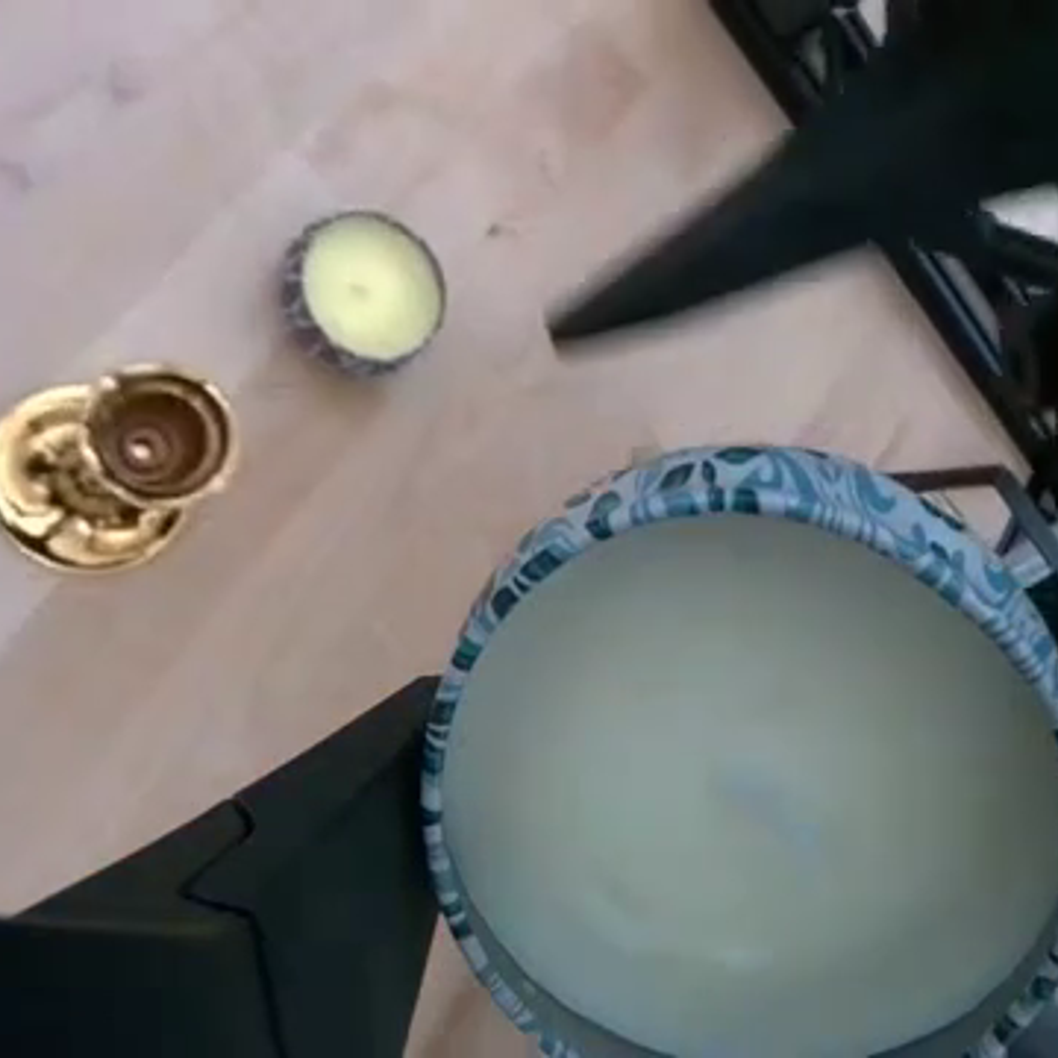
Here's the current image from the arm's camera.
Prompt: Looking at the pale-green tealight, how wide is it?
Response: It measures about 6.1 cm.

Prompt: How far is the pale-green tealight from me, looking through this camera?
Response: Close to 37.1 cm.

